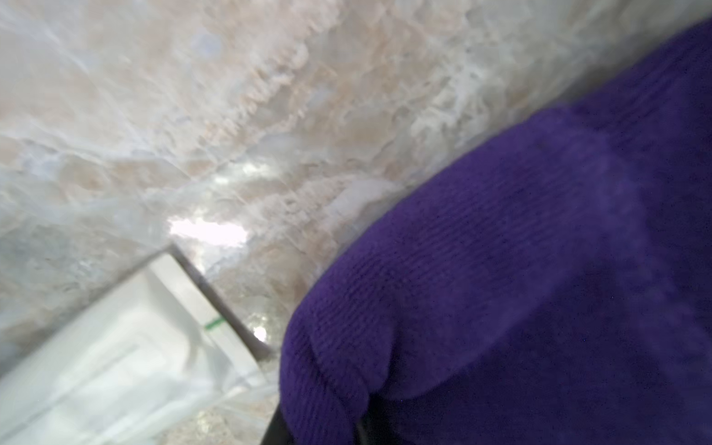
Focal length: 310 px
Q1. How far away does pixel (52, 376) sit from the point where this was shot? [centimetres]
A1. 9.8 centimetres

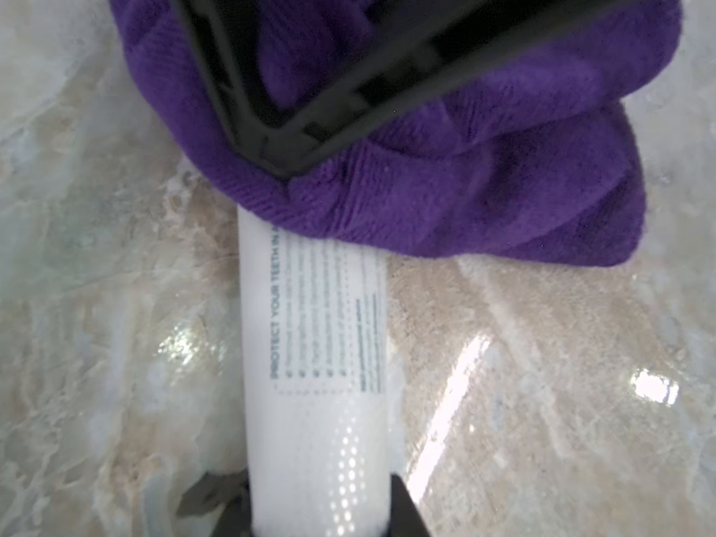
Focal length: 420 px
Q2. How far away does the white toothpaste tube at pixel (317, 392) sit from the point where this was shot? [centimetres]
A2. 8.0 centimetres

